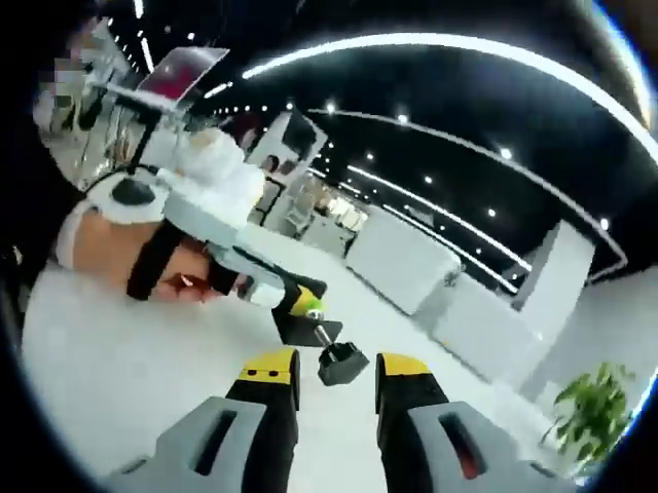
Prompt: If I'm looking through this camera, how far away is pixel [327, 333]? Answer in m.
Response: It's 0.176 m away.

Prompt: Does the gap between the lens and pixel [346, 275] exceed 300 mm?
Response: yes

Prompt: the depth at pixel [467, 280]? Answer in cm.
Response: Depth: 62.7 cm.

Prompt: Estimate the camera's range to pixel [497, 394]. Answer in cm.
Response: About 43.5 cm.

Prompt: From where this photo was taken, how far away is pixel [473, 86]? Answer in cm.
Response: 155.0 cm, roughly.

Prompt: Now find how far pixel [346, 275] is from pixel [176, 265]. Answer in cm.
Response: approx 66.9 cm

